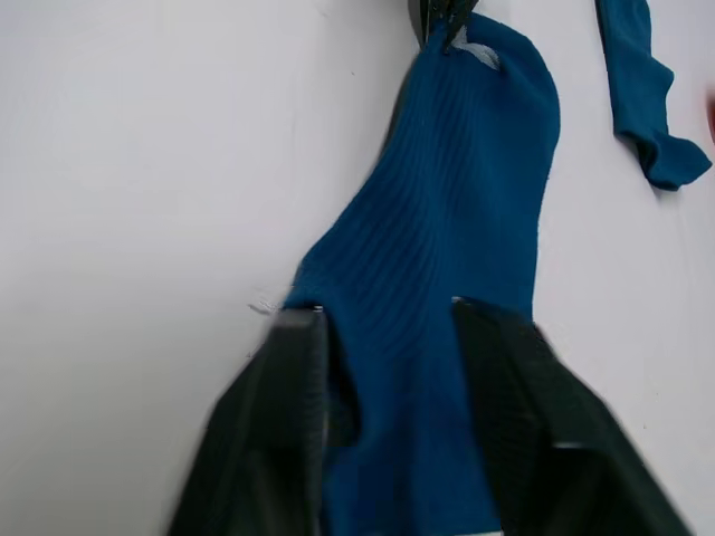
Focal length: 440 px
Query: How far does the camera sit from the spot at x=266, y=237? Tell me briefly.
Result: The depth is 10.7 cm.
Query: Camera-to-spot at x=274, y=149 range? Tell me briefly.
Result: 11.5 cm, roughly.
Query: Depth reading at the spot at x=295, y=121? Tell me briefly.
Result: The depth is 12.2 cm.
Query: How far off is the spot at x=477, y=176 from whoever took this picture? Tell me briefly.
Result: Its depth is about 15.3 cm.
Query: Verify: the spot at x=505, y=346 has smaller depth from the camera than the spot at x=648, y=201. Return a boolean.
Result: true
